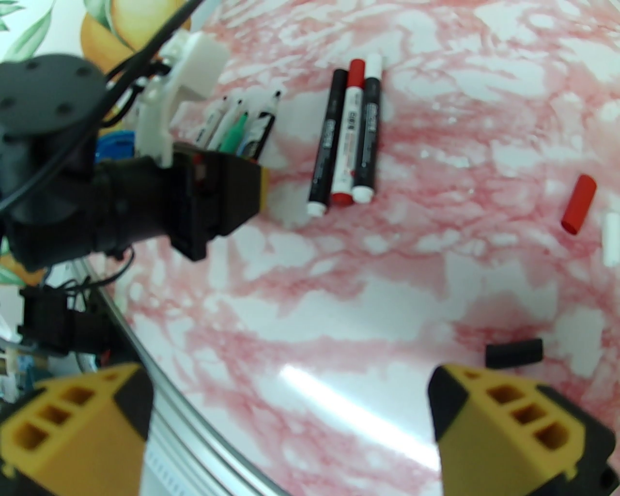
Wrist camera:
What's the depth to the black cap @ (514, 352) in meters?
0.137 m
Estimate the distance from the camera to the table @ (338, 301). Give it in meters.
0.224 m
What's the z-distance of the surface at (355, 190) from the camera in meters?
0.226 m
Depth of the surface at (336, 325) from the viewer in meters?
0.219 m
